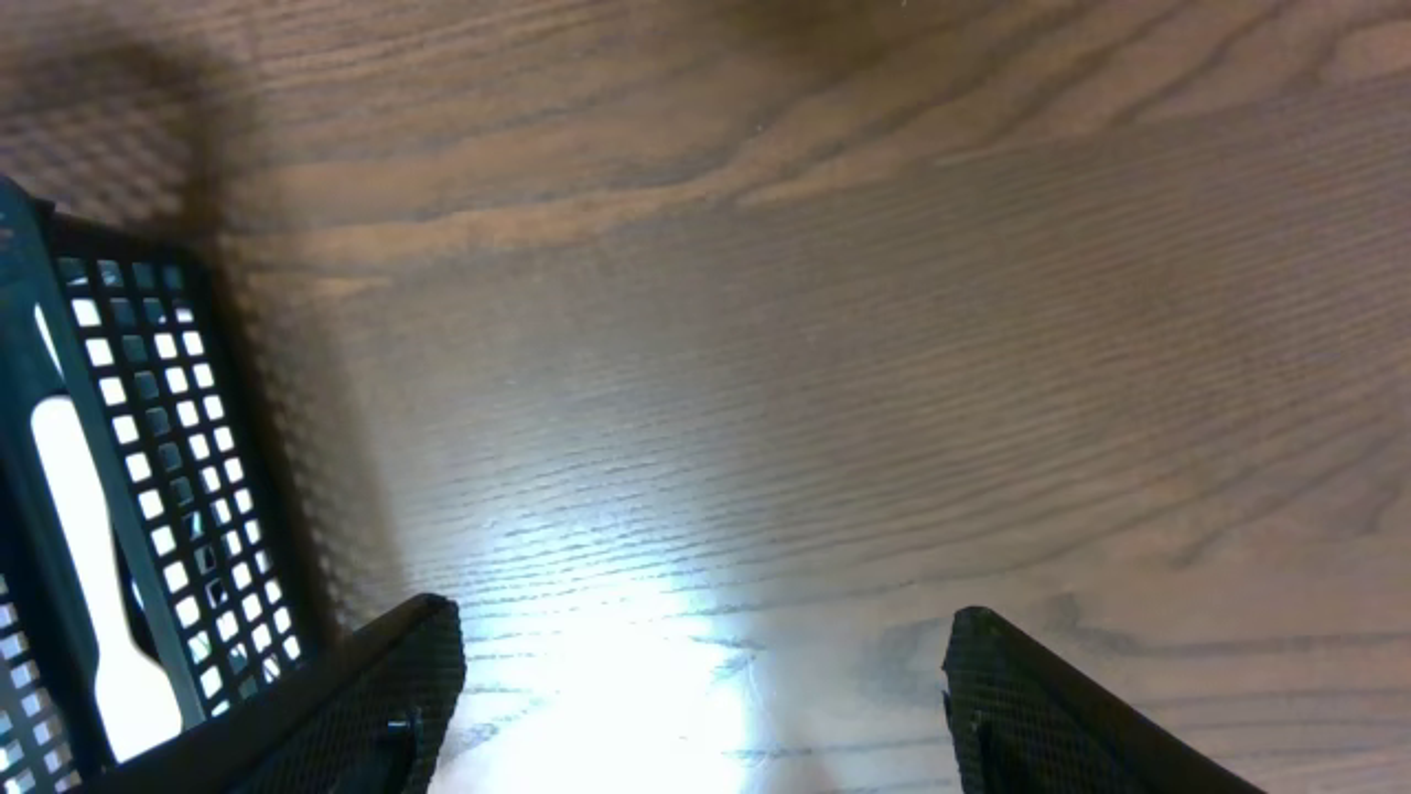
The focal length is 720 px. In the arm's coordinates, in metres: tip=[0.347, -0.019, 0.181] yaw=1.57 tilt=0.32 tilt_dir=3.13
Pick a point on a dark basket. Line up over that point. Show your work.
Dark basket: pixel (133, 444)
Where the gripper would land: (698, 430)
Gap right in the image ≈ -0.173 m
Gap up in the image ≈ 0.005 m
Image right, in the arm's axes = (cos(yaw), sin(yaw)) = (cos(1.57), sin(1.57)) = (0.001, 1.000)
Image up, in the arm's axes = (-sin(yaw), cos(yaw)) = (-1.000, 0.001)
Move = gap right × image right + gap up × image up = -0.173 × (0.001, 1.000) + 0.005 × (-1.000, 0.001) = (-0.005, -0.173) m
New position = tip + move = (0.347, -0.019) + (-0.005, -0.173) = (0.342, -0.192) m
Distance to move = √((-0.005)² + (-0.173)²) = 0.173 m
Lined up before the move (within 0.02 m)? 0.173 ≥ 0.02, so no
